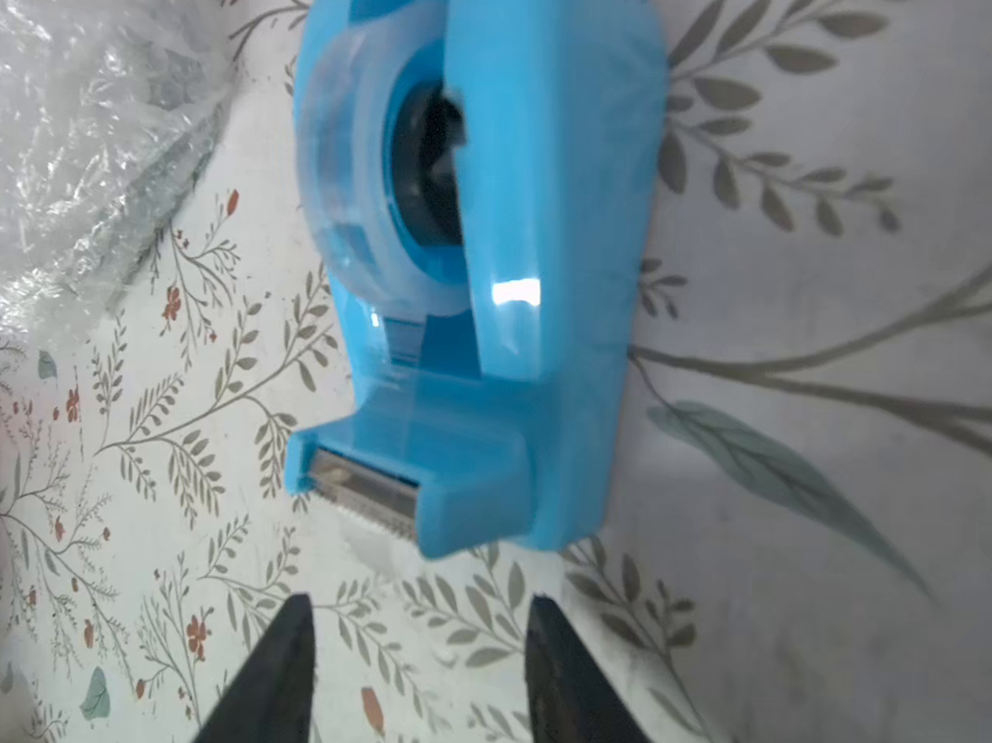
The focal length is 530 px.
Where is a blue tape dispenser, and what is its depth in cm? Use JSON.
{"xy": [470, 234], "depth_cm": 7.9}
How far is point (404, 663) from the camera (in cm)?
12.9
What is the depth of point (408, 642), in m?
0.128
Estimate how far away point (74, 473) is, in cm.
26.3
